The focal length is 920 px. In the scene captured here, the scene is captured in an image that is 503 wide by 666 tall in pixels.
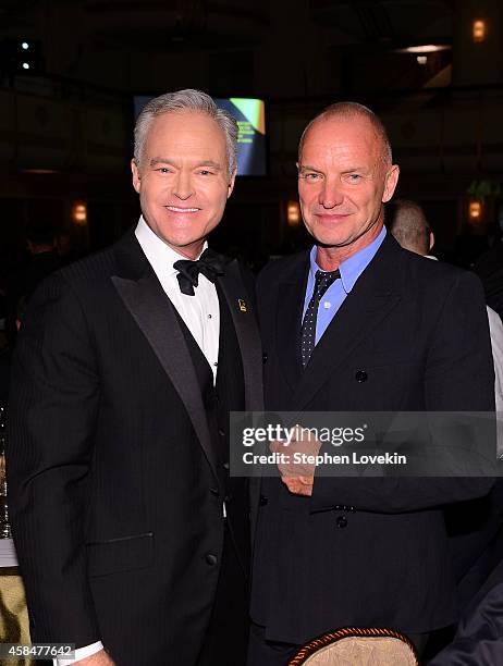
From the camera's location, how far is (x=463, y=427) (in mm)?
2098

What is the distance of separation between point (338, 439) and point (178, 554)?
455mm

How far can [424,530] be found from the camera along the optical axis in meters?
2.20

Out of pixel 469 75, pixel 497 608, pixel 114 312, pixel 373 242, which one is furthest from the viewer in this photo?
pixel 469 75

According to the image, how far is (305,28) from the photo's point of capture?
20.7 meters

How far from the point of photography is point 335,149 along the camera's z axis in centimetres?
226

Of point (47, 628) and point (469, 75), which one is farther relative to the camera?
point (469, 75)

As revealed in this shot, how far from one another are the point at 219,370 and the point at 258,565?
51cm

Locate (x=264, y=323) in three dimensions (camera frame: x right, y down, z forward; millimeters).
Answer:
(33, -24, 2398)

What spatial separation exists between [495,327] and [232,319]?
1486 millimetres

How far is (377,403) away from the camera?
7.07ft

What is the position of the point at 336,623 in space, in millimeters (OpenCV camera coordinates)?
(204, 692, 2197)

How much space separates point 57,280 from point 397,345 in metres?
0.80

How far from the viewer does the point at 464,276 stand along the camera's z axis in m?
2.17

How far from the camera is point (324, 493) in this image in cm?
212

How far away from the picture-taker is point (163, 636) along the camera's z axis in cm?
204

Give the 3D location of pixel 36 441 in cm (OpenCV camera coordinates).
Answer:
(-44, 22, 187)

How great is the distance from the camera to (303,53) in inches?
824

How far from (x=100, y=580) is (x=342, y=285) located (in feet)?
3.03

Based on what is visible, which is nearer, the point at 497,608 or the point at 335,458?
the point at 497,608

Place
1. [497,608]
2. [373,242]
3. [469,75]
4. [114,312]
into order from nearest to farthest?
[497,608] → [114,312] → [373,242] → [469,75]

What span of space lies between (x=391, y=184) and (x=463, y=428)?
0.66 metres
